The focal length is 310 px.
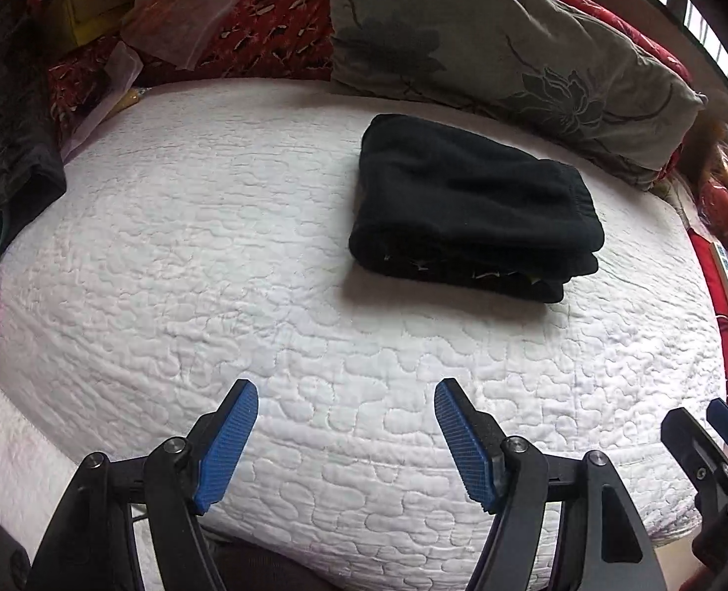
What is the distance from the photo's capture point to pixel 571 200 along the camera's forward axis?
0.667 ft

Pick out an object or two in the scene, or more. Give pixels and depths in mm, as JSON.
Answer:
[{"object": "white quilted bed", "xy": [212, 255], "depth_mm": 207}, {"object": "black pants", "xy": [474, 205], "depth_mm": 201}]

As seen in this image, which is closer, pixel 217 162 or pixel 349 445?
pixel 349 445

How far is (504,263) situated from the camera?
0.646ft

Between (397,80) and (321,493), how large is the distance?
514 mm

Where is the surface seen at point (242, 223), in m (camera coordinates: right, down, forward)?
(-0.095, -0.058, 0.224)

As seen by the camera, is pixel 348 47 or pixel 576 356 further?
pixel 348 47

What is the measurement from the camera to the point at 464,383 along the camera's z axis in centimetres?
18.7

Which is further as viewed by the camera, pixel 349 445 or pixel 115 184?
pixel 115 184

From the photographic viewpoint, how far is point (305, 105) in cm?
32.7

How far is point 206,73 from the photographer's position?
396mm

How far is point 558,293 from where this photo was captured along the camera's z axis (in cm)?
21.2

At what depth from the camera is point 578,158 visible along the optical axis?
1.215 ft

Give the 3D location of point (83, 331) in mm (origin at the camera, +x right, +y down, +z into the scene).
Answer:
(-223, 27, 167)

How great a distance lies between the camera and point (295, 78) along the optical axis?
389 mm

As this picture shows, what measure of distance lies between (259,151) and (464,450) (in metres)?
0.295

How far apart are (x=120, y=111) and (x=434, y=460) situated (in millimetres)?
678

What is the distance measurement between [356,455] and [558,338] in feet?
0.587
